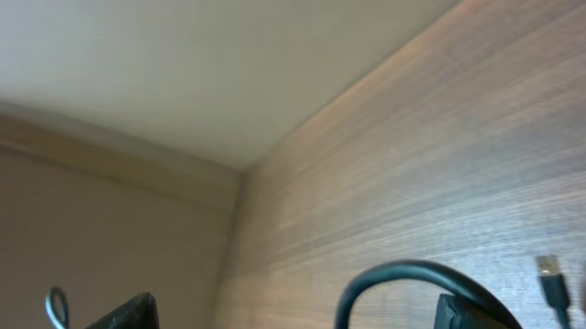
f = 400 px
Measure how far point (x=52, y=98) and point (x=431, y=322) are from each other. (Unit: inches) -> 32.2 inches
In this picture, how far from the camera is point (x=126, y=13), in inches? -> 21.6 inches from the camera.
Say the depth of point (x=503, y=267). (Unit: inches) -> Point (x=503, y=267) sits about 11.7 inches away.
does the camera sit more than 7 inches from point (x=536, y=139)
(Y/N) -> Y
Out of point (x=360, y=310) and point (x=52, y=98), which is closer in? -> I'd say point (x=360, y=310).
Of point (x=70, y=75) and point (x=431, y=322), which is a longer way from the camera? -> Point (x=70, y=75), I'd say.
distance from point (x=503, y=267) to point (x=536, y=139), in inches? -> Approximately 4.0 inches.
